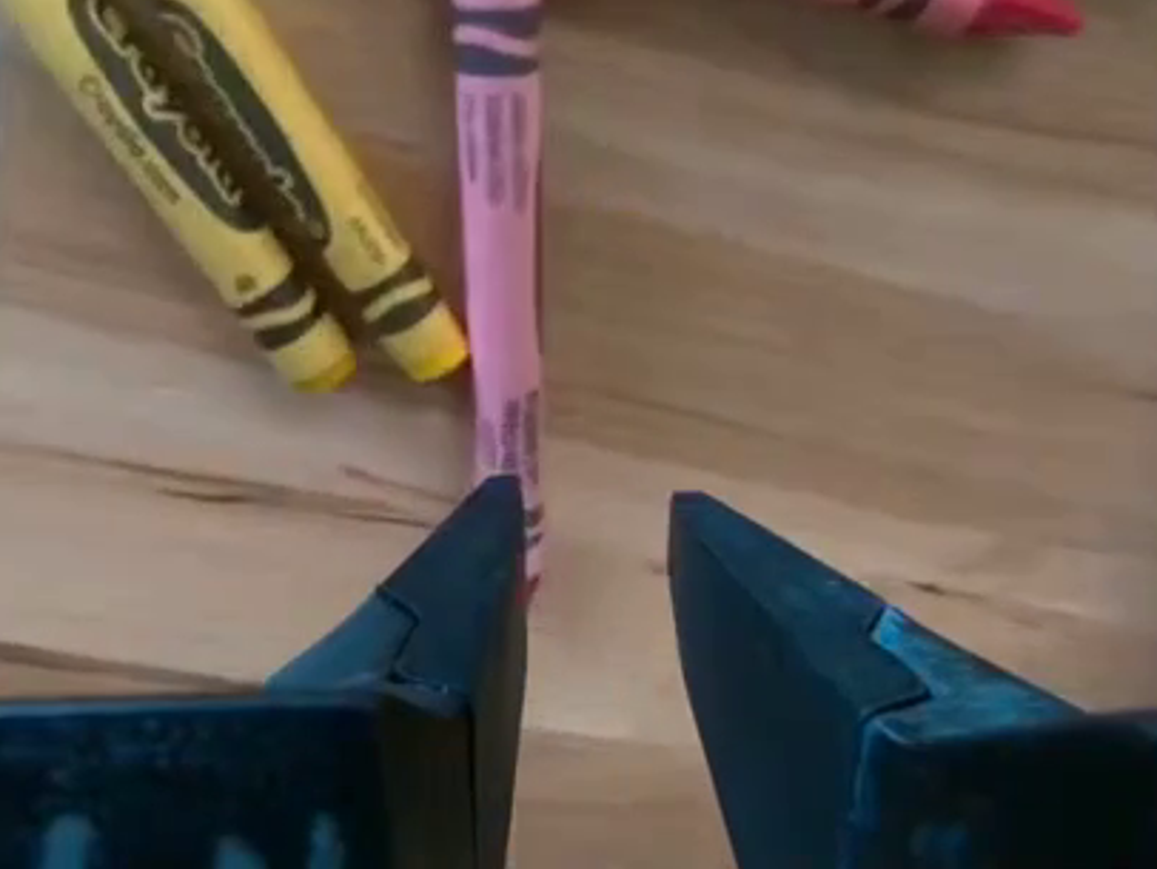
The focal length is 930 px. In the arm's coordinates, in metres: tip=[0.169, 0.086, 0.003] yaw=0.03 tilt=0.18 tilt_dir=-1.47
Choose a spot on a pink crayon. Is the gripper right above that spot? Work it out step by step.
Pink crayon: at (500, 223)
Where the gripper would land: (606, 434)
Gap right in the picture ~ -0.014 m
Gap up in the picture ~ 0.031 m
Picture right, in the arm's axes = (cos(yaw), sin(yaw)) = (cos(0.03), sin(0.03)) = (1.000, 0.030)
Picture up, in the arm's axes = (-sin(yaw), cos(yaw)) = (-0.030, 1.000)
Move = gap right * picture right + gap up * picture up = -0.014 * (1.000, 0.030) + 0.031 * (-0.030, 1.000) = (-0.015, 0.031) m
Target = tip + move = (0.169, 0.086) + (-0.015, 0.031) = (0.154, 0.117) m
Distance to move = sqrt((-0.015)**2 + 0.031**2) = 0.034 m
Lined up (within 0.02 m)? 0.034 >= 0.02, so no
